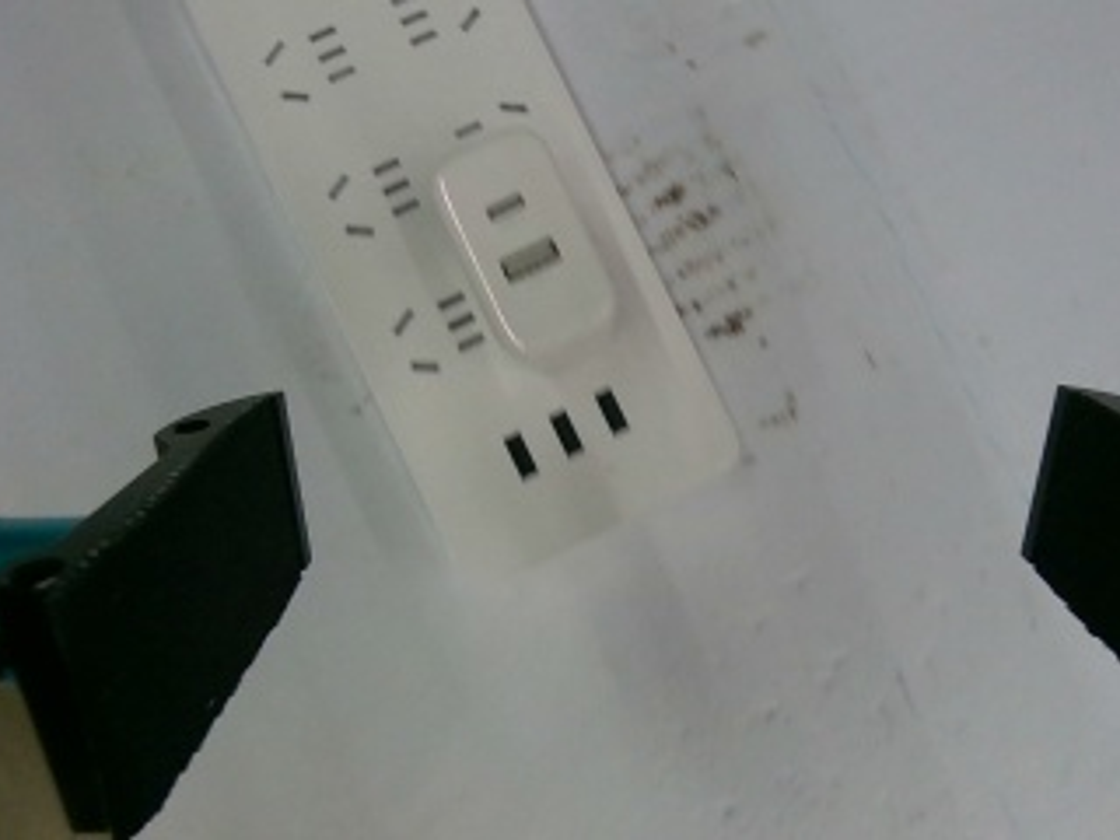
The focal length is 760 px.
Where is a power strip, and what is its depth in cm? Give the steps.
Pixel: (554, 414)
Endpoints: (333, 295), (604, 164)
Size in pixels = sqrt((604 - 333)^2 + (295 - 164)^2) = 301 px
Real size: about 8.4 cm
Distance = focal length * real size / size in pixels = 760 * 8.4 / 301 = 21.2 cm
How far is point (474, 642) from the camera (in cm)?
23.4
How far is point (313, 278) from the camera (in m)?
0.236
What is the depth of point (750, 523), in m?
0.241
